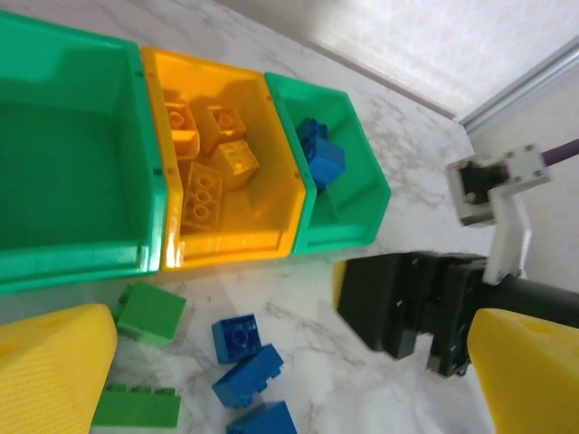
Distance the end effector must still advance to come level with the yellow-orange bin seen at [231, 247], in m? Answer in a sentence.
The forward offset of the yellow-orange bin seen at [231, 247] from the gripper's fingertips along the gripper's axis is 0.172 m.
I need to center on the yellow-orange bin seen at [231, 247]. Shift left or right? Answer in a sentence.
The yellow-orange bin seen at [231, 247] is positioned to the gripper's left.
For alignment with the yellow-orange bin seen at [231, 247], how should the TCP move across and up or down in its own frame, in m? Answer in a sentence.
To center the yellow-orange bin seen at [231, 247] on the tool axis, the gripper moves 0.051 m to the left and 0.094 m down.
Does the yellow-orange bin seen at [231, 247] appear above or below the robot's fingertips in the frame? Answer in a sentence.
In the frame, the yellow-orange bin seen at [231, 247] is above the robot's fingertips.
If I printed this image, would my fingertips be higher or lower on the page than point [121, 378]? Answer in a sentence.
The fingertips are higher in the image.
